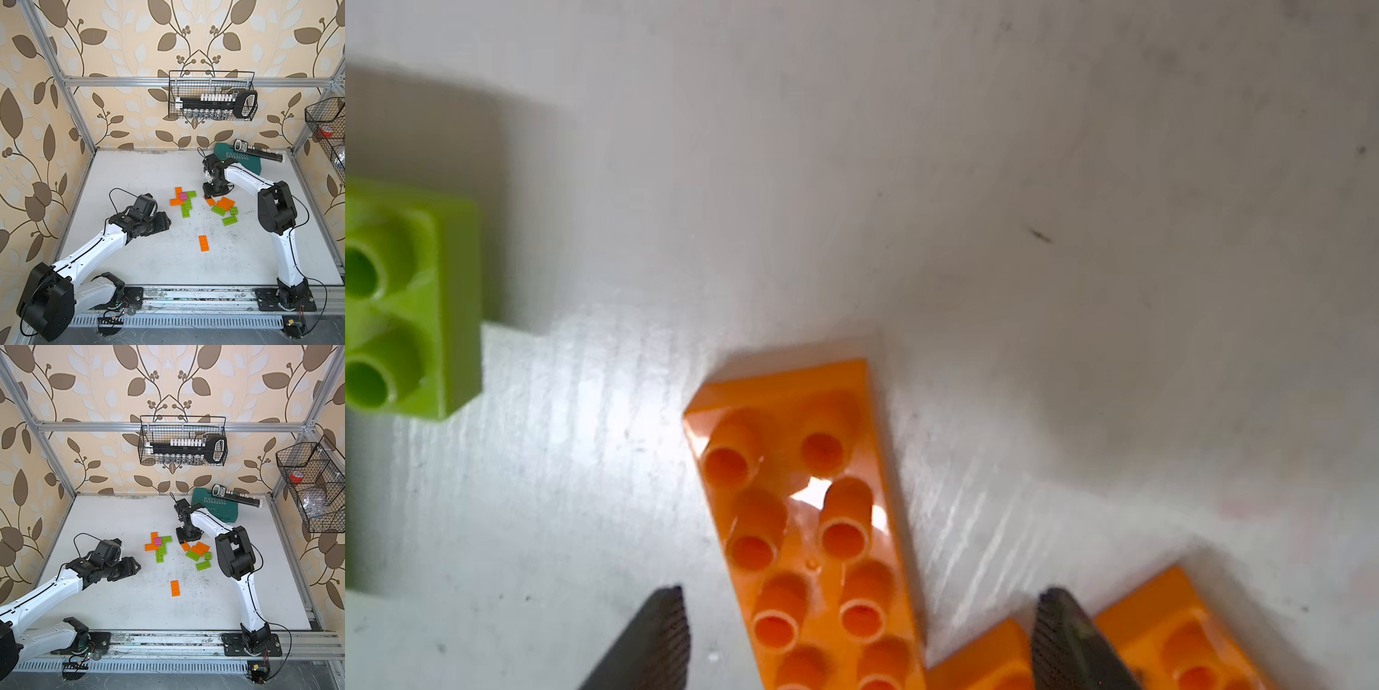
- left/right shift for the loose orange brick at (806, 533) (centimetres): left: 0.9
